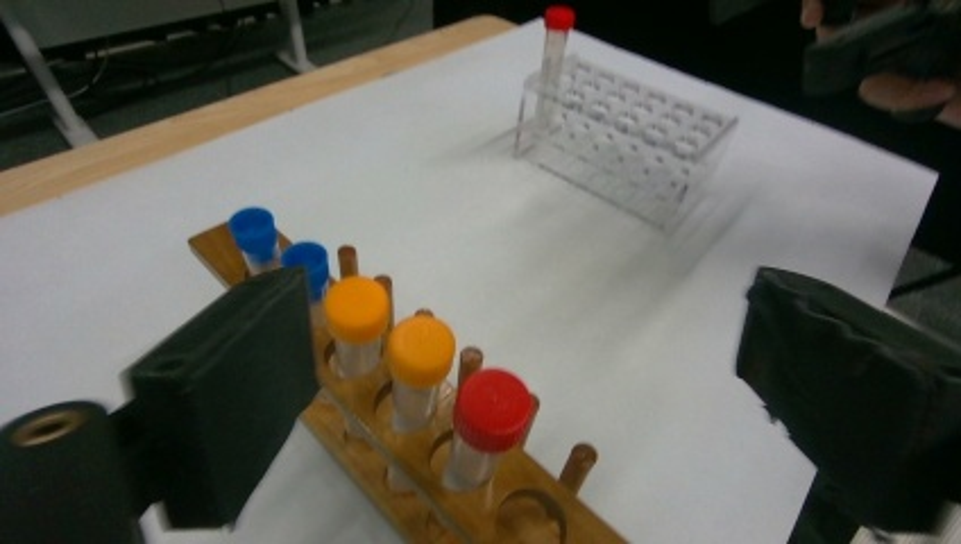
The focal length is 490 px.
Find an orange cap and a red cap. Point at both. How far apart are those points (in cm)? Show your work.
Orange cap: at (354, 300), depth ≈ 16.1 cm
Red cap: at (495, 402), depth ≈ 13.1 cm
Difference across the image ≈ 5.2 cm
Depth difference = 16.1 − 13.1 = 3.0 cm
Distance = √(difference across the image² + depth difference²) = √(5.2² + 3.0²) = 6.0 cm
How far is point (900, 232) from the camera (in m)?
0.41
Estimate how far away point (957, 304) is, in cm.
123.1
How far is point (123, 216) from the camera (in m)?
0.36
